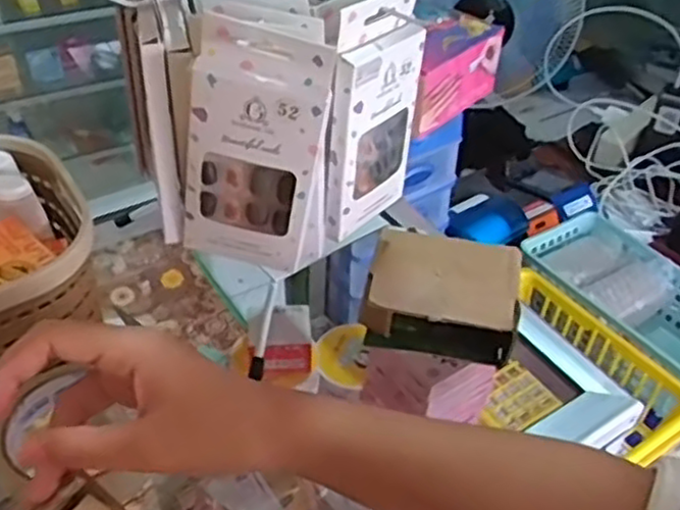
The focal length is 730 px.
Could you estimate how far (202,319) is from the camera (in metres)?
1.875

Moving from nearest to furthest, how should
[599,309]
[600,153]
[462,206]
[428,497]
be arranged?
1. [428,497]
2. [599,309]
3. [462,206]
4. [600,153]

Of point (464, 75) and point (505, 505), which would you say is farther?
point (464, 75)

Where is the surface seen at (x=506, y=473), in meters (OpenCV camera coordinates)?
(0.085, 0.112, 0.368)

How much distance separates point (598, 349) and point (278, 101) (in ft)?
1.820

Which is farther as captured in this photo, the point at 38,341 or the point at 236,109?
the point at 236,109

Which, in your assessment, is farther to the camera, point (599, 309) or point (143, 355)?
point (599, 309)

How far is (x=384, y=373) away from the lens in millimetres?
602

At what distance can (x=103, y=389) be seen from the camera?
36.4 centimetres

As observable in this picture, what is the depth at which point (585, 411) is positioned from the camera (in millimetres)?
492

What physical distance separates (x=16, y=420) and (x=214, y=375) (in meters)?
0.160

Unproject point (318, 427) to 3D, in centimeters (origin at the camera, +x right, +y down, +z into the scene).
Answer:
(-1.0, 8.4, 35.4)

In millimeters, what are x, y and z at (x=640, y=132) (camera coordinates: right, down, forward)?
(458, -187, 1100)

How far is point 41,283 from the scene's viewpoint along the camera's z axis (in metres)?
0.422

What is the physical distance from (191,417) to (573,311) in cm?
55.9

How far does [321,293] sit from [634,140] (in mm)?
601

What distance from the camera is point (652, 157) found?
43.10 inches

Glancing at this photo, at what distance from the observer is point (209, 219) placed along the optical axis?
1.382ft

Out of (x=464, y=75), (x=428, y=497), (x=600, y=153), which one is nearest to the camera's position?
(x=428, y=497)

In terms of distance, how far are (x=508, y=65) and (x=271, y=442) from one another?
2.320 m

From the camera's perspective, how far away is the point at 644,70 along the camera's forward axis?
2597 mm

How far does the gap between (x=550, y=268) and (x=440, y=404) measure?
306 millimetres

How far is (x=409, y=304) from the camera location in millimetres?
473
